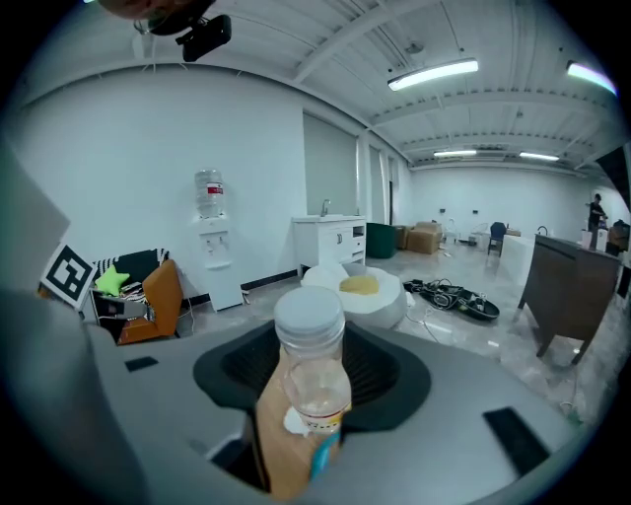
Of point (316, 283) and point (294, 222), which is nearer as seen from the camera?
point (316, 283)

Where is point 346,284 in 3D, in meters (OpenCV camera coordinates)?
(0.284, 0.294, 1.229)

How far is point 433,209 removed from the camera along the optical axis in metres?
4.19

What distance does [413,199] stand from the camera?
465.0 cm

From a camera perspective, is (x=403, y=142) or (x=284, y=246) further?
(x=403, y=142)

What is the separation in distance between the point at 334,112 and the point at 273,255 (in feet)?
8.61

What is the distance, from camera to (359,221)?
201.3cm

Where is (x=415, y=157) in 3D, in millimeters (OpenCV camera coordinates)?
(3512, -3177, 4022)

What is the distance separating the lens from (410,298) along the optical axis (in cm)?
126.4

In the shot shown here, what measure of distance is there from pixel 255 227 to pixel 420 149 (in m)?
4.67

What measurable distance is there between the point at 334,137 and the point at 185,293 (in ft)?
10.37

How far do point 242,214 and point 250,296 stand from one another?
88.1 centimetres

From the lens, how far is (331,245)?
1.71 m

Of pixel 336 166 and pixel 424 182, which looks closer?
pixel 336 166

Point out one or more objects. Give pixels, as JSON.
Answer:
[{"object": "bottle", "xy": [314, 380]}]

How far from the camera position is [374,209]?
3.37 metres

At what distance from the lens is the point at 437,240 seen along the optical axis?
283.6cm

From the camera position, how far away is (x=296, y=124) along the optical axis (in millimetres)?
1662
